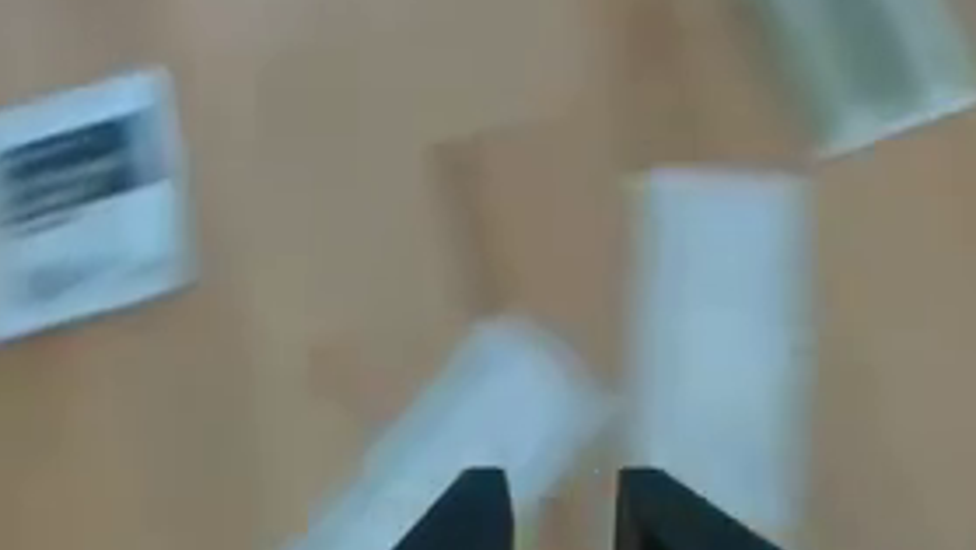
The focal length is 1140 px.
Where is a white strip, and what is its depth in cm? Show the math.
Location: (718, 313)
Endpoints: (634, 353), (809, 353)
Size in pixels = 809 - 634 = 175 px
True size ≈ 3.7 cm
Depth = focal length * true size / size in pixels = 1140 * 3.7 / 175 = 24.1 cm
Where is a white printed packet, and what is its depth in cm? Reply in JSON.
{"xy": [68, 162], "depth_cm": 26.5}
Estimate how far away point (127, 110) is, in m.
0.268
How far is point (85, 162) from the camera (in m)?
0.265
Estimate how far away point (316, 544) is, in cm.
23.9
